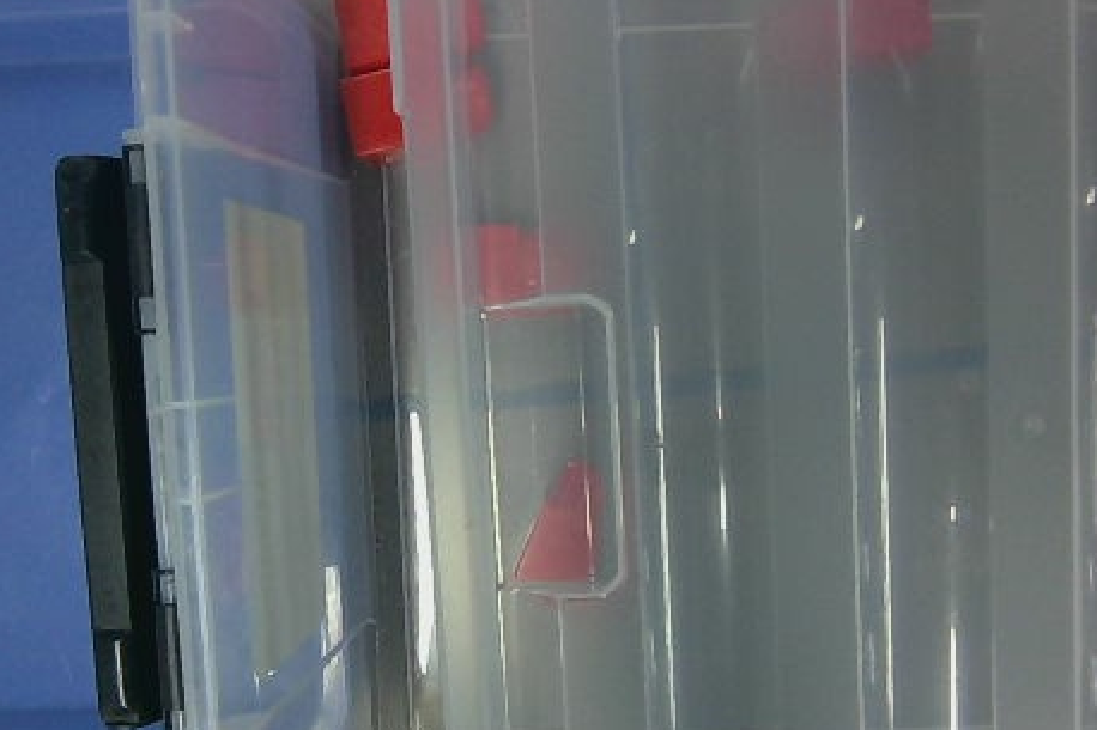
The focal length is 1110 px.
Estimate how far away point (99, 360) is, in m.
0.33
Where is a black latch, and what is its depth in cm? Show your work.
Location: (104, 192)
Edges: (98, 156), (139, 727)
Span in pixels = sqrt((139 - 98)^2 + (727 - 156)^2) = 572 px
Actual span ≈ 17.2 cm
Depth = focal length * actual span / span in pixels = 1110 * 17.2 / 572 = 33.4 cm
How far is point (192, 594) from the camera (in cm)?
31.6
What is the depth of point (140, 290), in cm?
31.4
